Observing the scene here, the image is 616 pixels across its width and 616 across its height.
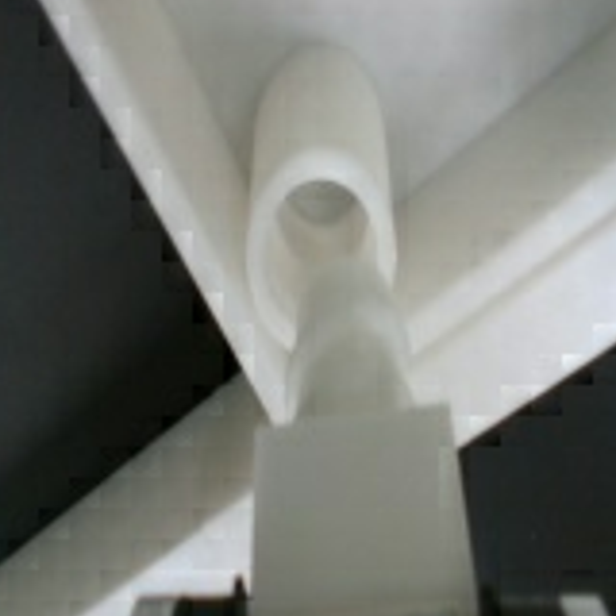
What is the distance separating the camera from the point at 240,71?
149mm

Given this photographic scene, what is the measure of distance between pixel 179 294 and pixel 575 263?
0.11 m

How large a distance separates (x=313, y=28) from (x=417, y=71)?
26mm

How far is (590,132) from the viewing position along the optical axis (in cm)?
13.4

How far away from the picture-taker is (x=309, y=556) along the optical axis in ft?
0.25

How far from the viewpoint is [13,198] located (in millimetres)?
166

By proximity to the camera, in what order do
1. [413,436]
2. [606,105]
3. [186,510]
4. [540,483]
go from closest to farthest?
[413,436]
[606,105]
[186,510]
[540,483]

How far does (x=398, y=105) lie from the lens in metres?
0.15

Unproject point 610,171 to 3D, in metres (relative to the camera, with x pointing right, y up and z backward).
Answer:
(0.064, 0.016, -0.129)

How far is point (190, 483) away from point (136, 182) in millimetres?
53

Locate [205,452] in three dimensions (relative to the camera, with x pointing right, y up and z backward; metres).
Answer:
(-0.031, -0.025, -0.184)

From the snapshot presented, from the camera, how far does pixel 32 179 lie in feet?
0.54

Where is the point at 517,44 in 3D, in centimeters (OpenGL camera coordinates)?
(5.1, 3.6, -14.6)

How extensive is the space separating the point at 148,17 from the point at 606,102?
102 mm

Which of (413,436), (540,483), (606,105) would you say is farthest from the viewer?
(540,483)

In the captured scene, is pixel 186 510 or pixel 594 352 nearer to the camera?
pixel 594 352

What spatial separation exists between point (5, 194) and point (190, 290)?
5.0 cm

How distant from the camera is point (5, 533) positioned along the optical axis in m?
0.22

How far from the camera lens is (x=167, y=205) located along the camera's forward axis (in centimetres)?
12.9

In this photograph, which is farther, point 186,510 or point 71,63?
point 186,510

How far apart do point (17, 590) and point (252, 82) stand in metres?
0.14

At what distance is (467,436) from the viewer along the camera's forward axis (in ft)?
0.52

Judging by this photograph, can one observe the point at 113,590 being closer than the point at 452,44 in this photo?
No
